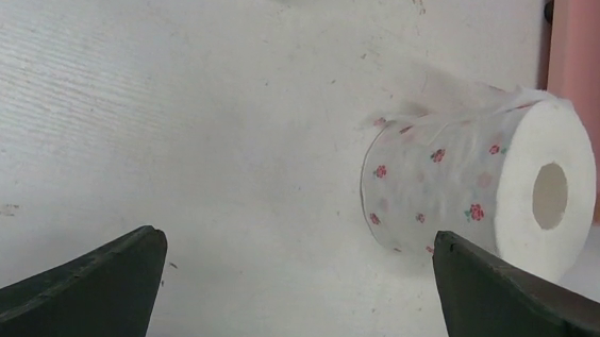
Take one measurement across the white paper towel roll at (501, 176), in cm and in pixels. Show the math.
Real size ≈ 15.1 cm
Endpoints: (369, 151), (595, 195)
Size in pixels = √((595 - 369)² + (195 - 151)²) = 230 px
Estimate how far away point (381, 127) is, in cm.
34.7
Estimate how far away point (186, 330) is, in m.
0.272
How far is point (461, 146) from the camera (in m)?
0.272
